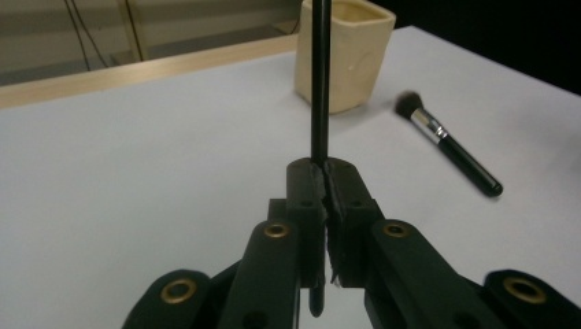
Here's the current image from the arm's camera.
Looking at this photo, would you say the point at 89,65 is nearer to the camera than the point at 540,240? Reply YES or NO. NO.
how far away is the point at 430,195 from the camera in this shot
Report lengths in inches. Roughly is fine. 11 in.
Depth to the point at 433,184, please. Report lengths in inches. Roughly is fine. 11 in.
